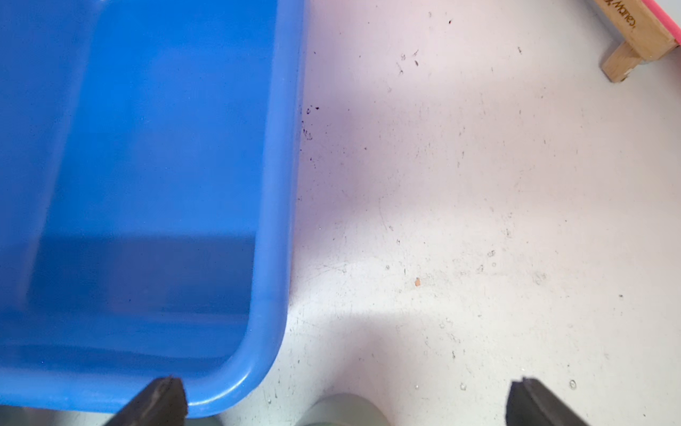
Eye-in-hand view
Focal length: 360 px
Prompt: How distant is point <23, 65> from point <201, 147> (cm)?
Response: 18.2

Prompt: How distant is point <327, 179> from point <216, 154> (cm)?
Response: 11.1

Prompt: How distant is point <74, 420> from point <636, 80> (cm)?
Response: 54.9

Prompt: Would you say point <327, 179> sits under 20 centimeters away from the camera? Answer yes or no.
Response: No

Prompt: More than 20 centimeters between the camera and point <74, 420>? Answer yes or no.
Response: Yes

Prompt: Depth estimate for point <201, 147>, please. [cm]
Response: 35.0

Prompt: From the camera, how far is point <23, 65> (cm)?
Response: 34.7

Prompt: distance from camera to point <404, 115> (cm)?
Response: 33.2

